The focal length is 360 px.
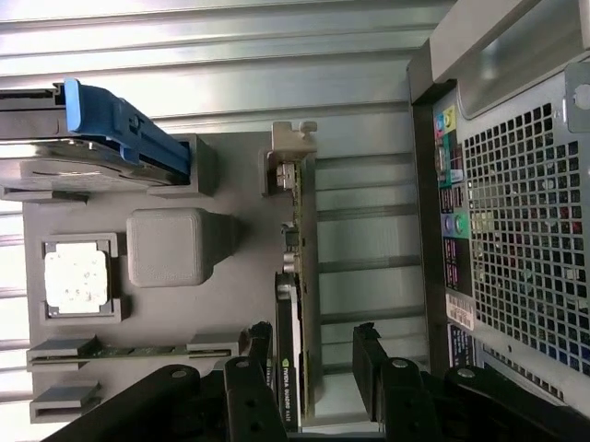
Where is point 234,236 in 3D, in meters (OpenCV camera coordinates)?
(-0.044, 0.008, 0.269)

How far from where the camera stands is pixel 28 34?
0.27 m

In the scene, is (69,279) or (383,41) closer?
(69,279)

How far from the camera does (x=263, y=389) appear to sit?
88 mm

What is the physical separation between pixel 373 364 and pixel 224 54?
9.83 inches

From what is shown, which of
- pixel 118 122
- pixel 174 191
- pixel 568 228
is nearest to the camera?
pixel 118 122

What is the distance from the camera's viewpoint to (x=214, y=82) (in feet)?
0.90

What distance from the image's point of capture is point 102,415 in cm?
8.0

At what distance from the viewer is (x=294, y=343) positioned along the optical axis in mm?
197

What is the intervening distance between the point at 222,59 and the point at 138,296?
0.624ft

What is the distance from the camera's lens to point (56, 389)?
0.26 metres

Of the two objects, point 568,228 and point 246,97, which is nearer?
point 568,228

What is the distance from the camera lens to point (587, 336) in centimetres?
13.9

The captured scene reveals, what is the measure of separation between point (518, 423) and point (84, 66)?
33.1 cm

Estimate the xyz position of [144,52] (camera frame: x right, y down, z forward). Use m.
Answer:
(-0.114, -0.133, 0.274)

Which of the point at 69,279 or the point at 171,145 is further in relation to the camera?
the point at 69,279

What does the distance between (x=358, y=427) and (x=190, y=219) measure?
0.24 meters

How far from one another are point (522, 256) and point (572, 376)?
0.05 m

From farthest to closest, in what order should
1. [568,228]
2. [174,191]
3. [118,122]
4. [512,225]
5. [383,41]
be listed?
[383,41] → [174,191] → [512,225] → [568,228] → [118,122]

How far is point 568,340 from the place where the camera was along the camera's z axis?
0.15m

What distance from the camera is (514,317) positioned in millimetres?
183

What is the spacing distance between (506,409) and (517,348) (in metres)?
0.12

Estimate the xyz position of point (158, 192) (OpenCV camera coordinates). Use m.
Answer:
(-0.086, -0.021, 0.229)
